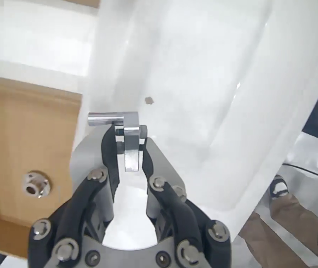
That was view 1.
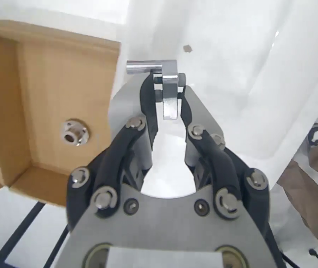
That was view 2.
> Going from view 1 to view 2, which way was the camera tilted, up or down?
Down
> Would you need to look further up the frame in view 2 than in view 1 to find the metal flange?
Yes
